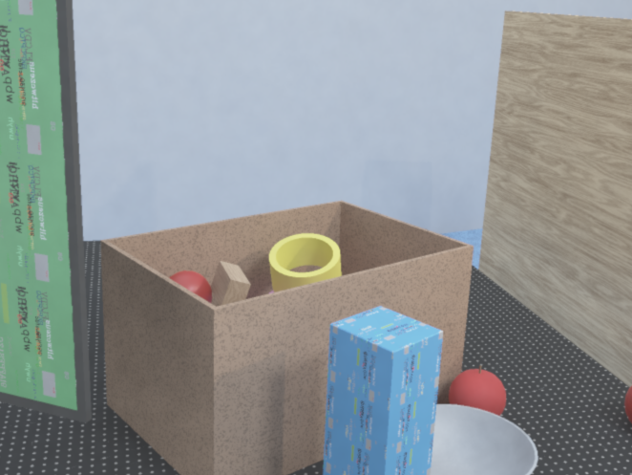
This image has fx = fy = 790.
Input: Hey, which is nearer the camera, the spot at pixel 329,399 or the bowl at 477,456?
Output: spot at pixel 329,399
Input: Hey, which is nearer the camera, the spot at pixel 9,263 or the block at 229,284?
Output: spot at pixel 9,263
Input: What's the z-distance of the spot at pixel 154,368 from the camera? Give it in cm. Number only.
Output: 89.0
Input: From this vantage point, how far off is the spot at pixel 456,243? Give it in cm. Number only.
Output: 100.4
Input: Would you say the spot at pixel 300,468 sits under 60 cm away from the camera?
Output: No
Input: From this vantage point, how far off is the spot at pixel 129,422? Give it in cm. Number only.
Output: 97.0
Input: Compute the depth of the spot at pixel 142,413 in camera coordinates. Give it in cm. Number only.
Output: 93.4
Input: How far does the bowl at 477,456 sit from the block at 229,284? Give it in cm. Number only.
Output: 35.2
